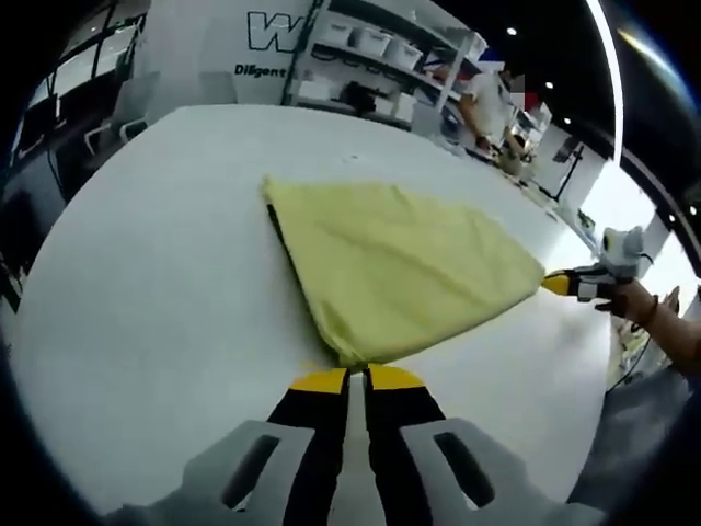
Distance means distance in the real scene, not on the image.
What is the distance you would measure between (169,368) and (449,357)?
0.18 metres

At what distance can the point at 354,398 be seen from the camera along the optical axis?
0.367 feet

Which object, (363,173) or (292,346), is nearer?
(292,346)

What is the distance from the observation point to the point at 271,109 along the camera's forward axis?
63.9 cm

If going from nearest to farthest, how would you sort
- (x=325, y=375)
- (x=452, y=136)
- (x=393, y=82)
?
(x=325, y=375), (x=393, y=82), (x=452, y=136)

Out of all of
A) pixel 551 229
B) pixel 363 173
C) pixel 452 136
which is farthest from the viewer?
pixel 452 136

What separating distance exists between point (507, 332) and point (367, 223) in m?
0.18

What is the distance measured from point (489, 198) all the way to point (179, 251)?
65.9cm

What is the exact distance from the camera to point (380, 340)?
0.14 metres

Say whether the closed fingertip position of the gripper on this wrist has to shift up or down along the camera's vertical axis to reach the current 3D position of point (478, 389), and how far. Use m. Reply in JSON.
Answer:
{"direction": "down", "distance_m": 0.041}

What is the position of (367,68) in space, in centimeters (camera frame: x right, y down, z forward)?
(13.5, -220.4, 195.8)

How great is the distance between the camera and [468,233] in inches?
11.57

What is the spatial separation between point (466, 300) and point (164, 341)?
0.755 feet

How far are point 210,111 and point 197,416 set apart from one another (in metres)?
0.79

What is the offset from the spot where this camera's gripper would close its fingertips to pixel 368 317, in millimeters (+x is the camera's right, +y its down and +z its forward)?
(11, -15, 23)

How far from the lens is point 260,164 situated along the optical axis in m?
0.28

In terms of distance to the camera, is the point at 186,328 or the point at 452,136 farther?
the point at 452,136

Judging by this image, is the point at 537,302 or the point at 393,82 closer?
the point at 537,302

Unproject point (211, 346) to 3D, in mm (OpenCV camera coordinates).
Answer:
(-81, 48, 108)

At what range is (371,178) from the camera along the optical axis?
348mm

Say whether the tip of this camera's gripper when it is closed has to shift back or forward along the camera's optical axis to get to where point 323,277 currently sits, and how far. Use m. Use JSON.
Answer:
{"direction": "forward", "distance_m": 0.031}

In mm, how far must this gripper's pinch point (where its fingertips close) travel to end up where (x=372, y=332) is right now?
21

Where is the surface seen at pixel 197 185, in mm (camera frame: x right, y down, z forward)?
(-180, -88, 210)

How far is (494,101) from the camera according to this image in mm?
1059

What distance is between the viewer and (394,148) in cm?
58.3

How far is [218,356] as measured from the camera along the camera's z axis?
105 mm

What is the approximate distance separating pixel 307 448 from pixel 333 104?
2128 mm
